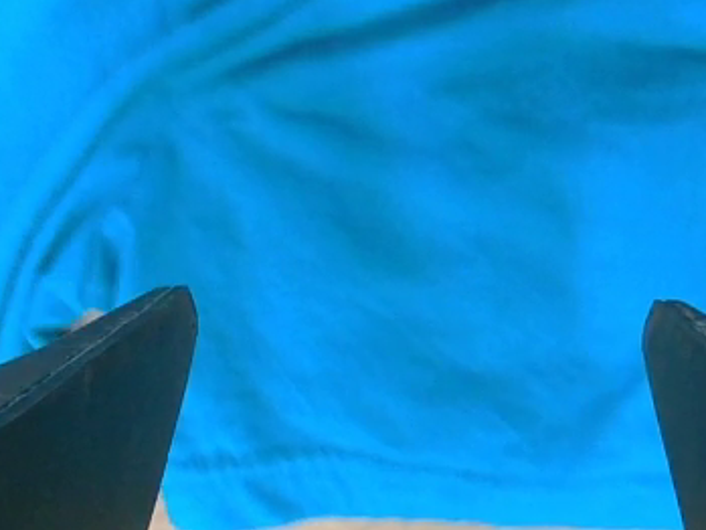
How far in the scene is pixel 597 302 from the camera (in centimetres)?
19.3

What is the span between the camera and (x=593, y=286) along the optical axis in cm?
19.2

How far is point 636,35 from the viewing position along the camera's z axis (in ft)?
0.576

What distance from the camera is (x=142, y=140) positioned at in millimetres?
206

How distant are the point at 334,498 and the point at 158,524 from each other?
5.5cm

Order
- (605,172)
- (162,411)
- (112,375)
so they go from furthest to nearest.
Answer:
(605,172)
(162,411)
(112,375)

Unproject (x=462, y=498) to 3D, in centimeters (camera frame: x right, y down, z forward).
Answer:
(3.0, 6.3, 21.4)

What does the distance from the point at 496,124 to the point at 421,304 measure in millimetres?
49

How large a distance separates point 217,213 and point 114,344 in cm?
9.1

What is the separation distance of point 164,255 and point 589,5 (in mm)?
124

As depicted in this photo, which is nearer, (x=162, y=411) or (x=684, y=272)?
(x=162, y=411)

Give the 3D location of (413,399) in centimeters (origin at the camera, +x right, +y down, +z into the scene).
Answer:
(1.6, 3.5, 20.8)

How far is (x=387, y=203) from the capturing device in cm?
19.7

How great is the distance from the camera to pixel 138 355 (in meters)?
0.128

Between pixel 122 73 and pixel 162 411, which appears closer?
pixel 162 411

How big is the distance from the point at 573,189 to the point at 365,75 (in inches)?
2.26

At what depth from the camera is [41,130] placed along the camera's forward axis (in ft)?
0.688

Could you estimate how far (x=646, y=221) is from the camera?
185mm

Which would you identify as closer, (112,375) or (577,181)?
(112,375)

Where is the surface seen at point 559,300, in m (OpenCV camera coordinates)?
(0.052, 0.009, 0.194)

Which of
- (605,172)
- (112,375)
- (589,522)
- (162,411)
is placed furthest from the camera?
(589,522)

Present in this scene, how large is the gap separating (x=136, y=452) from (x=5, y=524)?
0.037m

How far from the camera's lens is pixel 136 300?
5.65 inches
